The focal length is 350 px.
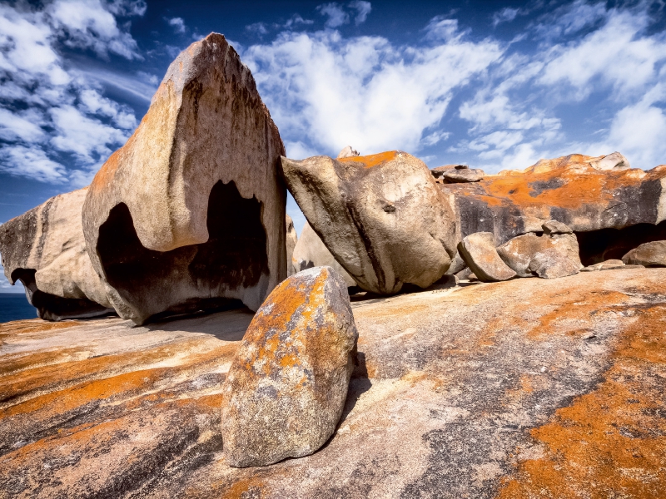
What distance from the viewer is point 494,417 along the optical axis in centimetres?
200

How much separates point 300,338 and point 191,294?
5.42m

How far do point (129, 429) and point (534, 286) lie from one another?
456cm

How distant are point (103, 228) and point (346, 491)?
5347 mm

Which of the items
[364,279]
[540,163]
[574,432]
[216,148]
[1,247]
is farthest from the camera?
[540,163]

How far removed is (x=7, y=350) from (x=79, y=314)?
12.4 ft

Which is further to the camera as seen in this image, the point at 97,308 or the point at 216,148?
the point at 97,308

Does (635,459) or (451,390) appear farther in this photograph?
(451,390)

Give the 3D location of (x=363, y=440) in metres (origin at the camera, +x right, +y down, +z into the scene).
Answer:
(0.17, 1.07, 1.97)

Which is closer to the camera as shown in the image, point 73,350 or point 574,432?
point 574,432

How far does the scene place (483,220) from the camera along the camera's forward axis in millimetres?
8695

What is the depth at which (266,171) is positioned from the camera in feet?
19.3

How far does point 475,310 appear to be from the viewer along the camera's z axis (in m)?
3.84

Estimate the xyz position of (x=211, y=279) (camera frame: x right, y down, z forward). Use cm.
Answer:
(-245, 61, 705)

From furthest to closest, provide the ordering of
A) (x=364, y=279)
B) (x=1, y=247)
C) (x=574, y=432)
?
(x=1, y=247) > (x=364, y=279) > (x=574, y=432)

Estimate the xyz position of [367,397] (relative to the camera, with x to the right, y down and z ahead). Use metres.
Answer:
(0.25, 1.05, 2.49)

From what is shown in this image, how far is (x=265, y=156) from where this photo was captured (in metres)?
5.86

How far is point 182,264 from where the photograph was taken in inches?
268

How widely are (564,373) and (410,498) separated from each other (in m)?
1.53

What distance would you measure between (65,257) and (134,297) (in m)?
2.79

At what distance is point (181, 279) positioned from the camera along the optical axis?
22.3 ft

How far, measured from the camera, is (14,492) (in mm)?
1877

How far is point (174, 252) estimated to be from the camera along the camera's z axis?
672 cm
